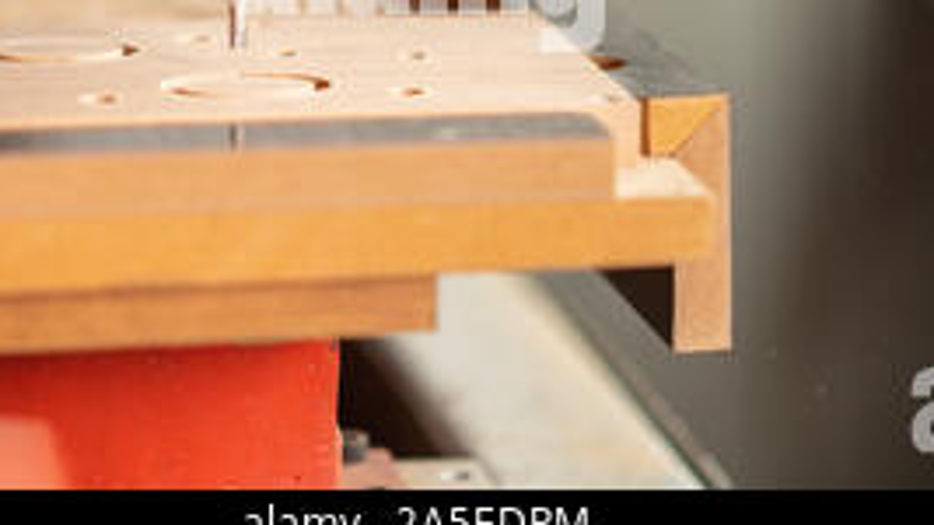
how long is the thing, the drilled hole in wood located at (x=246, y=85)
0.037 m.

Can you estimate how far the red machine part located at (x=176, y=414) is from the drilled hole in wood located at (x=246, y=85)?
0.082 m.

